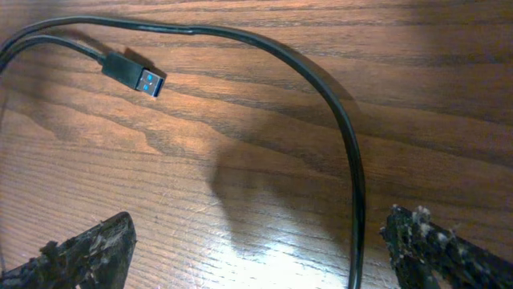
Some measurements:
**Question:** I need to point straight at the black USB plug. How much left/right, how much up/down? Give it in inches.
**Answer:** 3.1 to the left, 1.8 up

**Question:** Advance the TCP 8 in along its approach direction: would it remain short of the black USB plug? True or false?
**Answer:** False

